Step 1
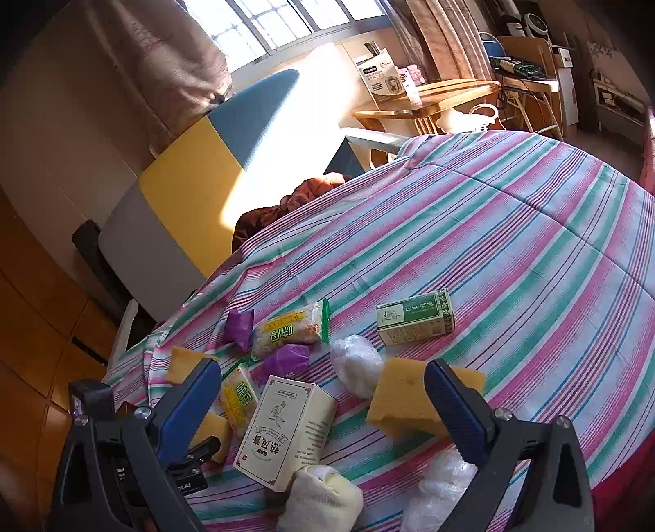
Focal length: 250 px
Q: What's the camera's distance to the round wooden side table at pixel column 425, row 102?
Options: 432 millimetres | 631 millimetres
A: 631 millimetres
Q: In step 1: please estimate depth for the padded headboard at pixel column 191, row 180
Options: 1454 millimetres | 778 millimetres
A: 778 millimetres
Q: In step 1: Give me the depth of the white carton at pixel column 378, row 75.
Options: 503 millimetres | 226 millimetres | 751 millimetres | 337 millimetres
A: 751 millimetres
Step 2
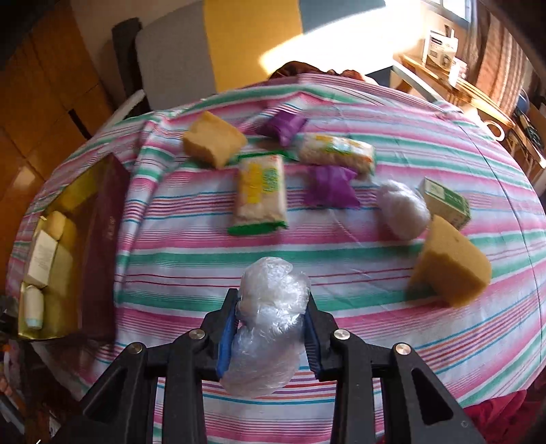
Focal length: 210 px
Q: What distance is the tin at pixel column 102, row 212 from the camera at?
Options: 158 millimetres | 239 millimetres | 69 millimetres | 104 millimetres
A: 239 millimetres
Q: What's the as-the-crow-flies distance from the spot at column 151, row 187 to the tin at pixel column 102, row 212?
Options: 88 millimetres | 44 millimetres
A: 88 millimetres
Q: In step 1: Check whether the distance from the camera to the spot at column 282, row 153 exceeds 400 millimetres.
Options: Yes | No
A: Yes
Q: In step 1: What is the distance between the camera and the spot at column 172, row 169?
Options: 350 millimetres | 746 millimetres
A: 746 millimetres
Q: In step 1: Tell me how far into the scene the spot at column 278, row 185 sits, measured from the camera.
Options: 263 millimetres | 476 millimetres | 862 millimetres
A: 862 millimetres
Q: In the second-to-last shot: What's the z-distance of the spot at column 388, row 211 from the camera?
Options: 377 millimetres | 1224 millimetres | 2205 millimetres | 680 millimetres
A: 377 millimetres
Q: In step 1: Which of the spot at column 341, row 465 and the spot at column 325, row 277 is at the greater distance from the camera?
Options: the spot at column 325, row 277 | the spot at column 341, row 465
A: the spot at column 325, row 277
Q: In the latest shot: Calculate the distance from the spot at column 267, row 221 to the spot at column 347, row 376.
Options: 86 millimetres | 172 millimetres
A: 172 millimetres
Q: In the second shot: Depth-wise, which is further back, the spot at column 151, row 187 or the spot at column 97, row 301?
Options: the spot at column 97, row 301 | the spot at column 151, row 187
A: the spot at column 151, row 187
